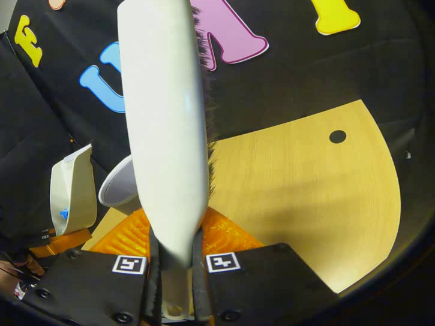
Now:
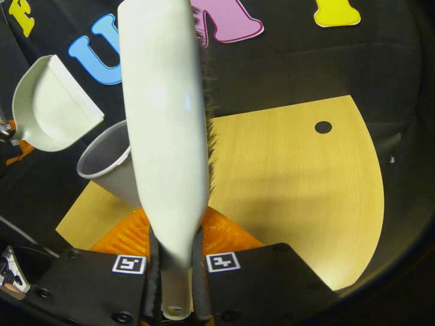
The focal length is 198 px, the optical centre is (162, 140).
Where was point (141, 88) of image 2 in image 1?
moved
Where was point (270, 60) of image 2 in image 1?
[278, 75]
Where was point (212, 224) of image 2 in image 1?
on the gripper
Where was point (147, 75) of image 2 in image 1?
moved
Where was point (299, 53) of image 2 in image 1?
[305, 64]
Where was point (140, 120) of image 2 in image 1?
moved
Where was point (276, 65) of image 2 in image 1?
[284, 79]
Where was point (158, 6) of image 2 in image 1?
moved
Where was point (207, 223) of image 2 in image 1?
on the gripper
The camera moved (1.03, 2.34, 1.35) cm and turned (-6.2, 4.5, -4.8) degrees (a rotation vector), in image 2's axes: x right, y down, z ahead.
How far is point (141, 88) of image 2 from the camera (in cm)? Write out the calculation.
Same point in image 1: it moved, so can't triangulate
Depth by eye ≈ 8.0 cm
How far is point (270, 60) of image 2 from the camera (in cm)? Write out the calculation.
Same point in image 1: (278, 75)
Lens distortion: too large to triangulate
Depth by eye ≈ 50.4 cm
